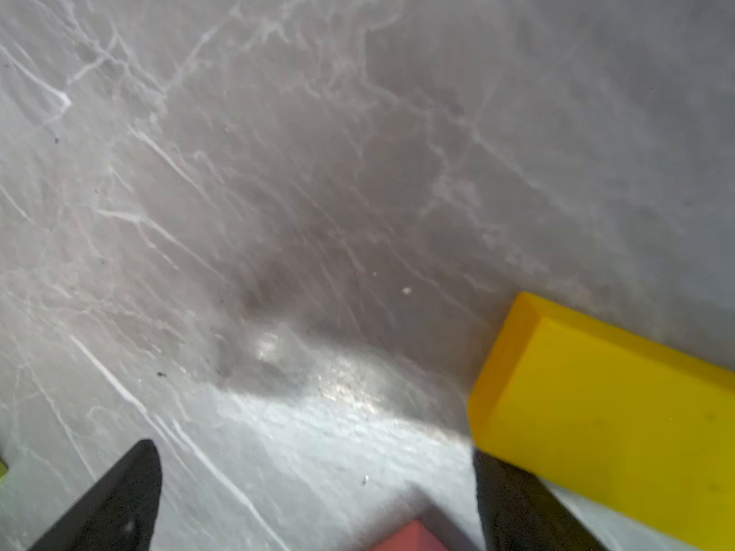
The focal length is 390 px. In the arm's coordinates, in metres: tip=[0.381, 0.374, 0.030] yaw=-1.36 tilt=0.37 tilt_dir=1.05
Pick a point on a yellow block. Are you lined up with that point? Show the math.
Yellow block: pixel (664, 460)
Going straight down, the gripper lands at: (325, 425)
Offset right in the image ≈ 0.067 m
Offset up in the image ≈ 0.017 m (as if seen from straight overhead; perspective puts the point's pixel below the landing spot)
Image right, in the arm's axes = (cos(yaw), sin(yaw)) = (cos(-1.36), sin(-1.36)) = (0.209, -0.978)
Image up, in the arm's axes = (-sin(yaw), cos(yaw)) = (0.978, 0.209)
Move = offset right × image right + offset up × image up = 0.067 × (0.209, -0.978) + 0.017 × (0.978, 0.209) = (0.031, -0.062) m
New position = tip + move = (0.381, 0.374) + (0.031, -0.062) = (0.412, 0.312) m
Length of the move = √(0.031² + (-0.062)²) = 0.069 m
Lined up (within 0.02 m)? 0.069 ≥ 0.02, so no
